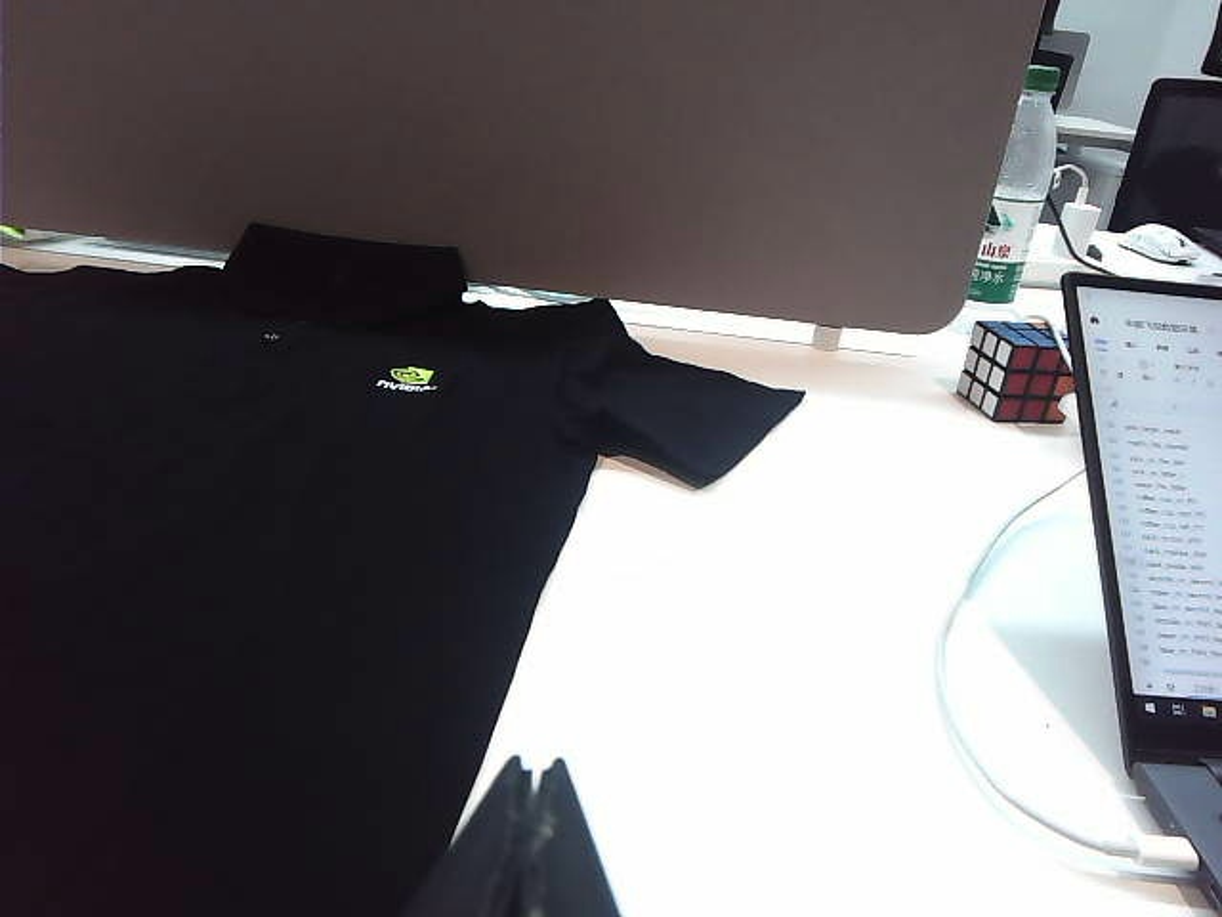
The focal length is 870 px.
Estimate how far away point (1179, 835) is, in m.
0.292
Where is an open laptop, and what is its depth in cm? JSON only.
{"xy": [1156, 537], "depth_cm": 35.3}
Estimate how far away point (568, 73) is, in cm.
65.7
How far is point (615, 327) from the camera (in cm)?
68.6
